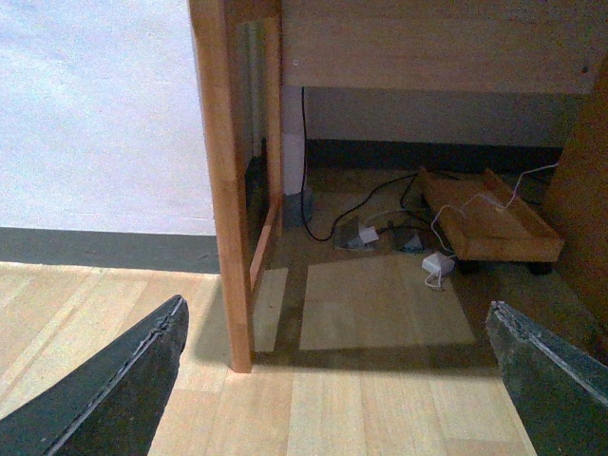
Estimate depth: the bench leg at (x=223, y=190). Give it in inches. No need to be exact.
Relative to the camera, the bench leg at (x=223, y=190) sits at a depth of 20 inches.
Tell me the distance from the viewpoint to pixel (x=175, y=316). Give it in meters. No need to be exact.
The range from the camera to pixel (x=175, y=316) is 0.09 meters.
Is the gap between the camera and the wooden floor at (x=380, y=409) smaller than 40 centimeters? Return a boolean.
False
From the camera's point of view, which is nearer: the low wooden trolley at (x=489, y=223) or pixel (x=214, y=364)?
Of pixel (x=214, y=364) and the low wooden trolley at (x=489, y=223), the one nearer the lens is pixel (x=214, y=364).
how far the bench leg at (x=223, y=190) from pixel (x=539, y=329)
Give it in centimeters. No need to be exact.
The distance of the bench leg at (x=223, y=190) from pixel (x=539, y=329) is about 45 centimeters.
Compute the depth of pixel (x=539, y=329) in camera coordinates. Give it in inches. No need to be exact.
Pixel (x=539, y=329) sits 3 inches from the camera.
